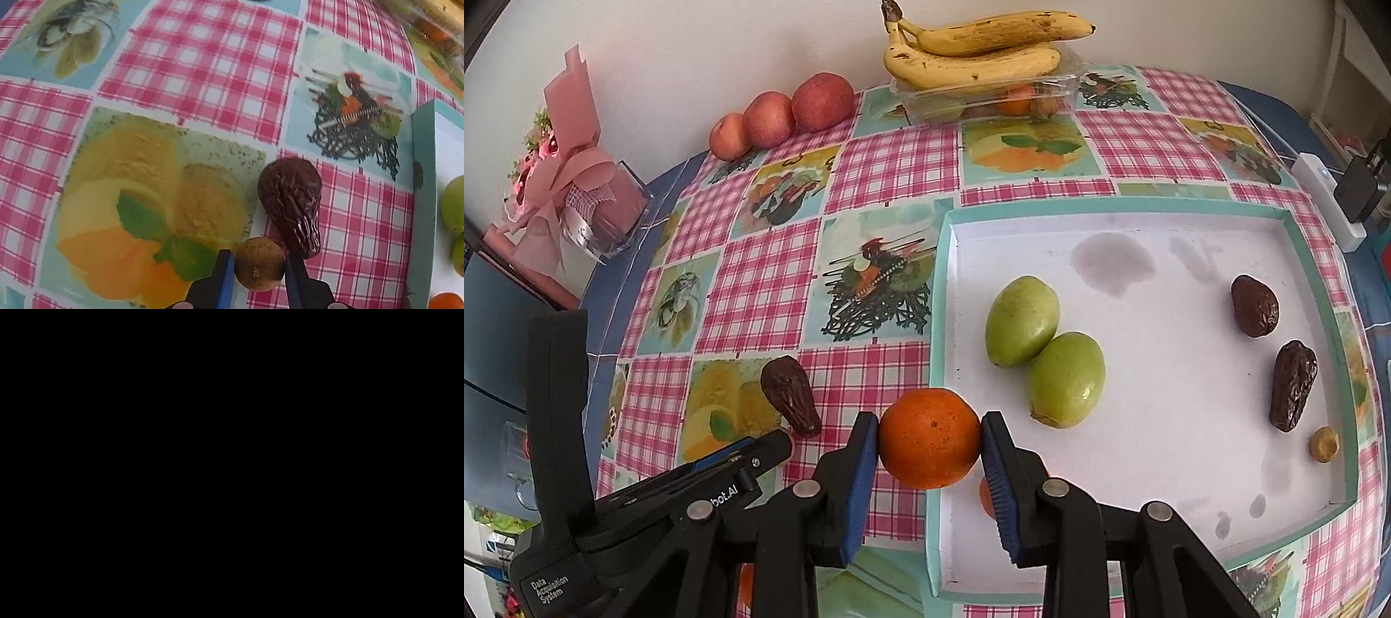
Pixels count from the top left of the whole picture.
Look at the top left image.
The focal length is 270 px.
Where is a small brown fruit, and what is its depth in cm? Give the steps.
Position in the image: (259, 264)
Edge pixels: (258, 236), (261, 292)
Apparent size = √((261 − 258)² + (292 − 236)²) = 56 px
Physical size ≈ 2.7 cm
Distance from the camera = focal length × physical size / apparent size = 270 × 2.7 / 56 = 13.0 cm
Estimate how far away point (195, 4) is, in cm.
17.5
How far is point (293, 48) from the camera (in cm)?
18.6
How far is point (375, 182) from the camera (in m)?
0.175
